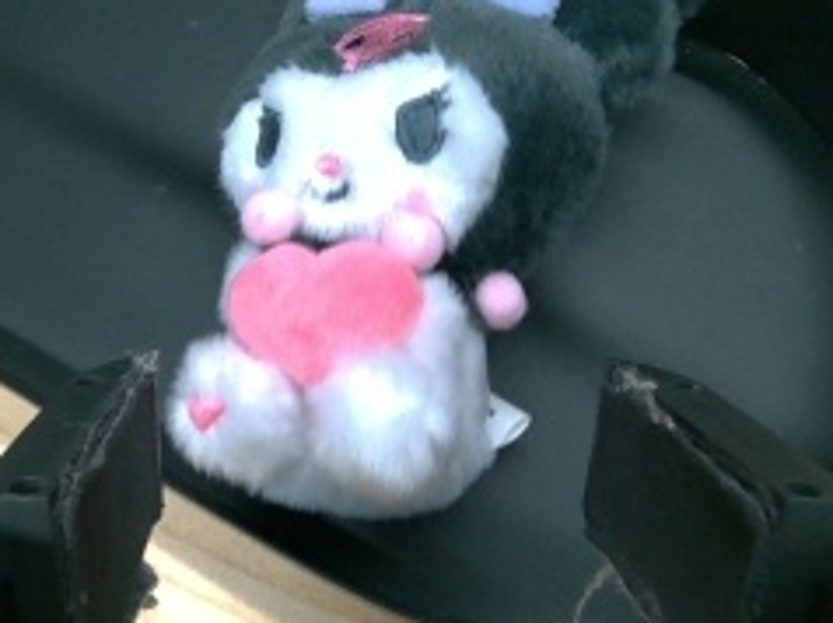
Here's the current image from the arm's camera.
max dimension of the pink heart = 1 inch
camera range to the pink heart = 5 inches
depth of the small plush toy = 5 inches
